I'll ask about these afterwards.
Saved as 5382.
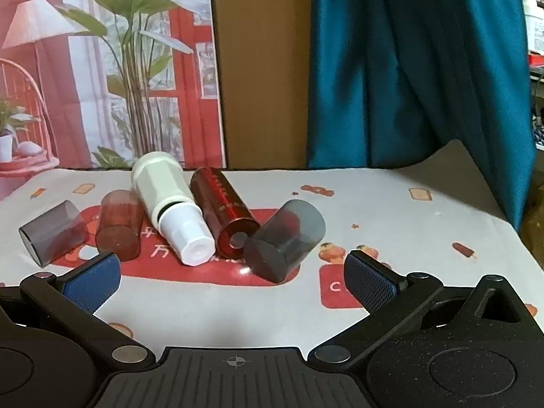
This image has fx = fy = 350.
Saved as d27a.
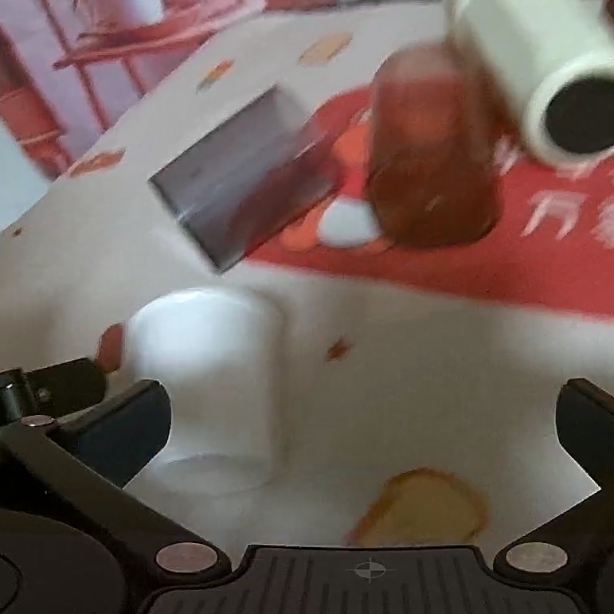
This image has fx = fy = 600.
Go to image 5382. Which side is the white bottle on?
left
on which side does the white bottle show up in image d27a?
right
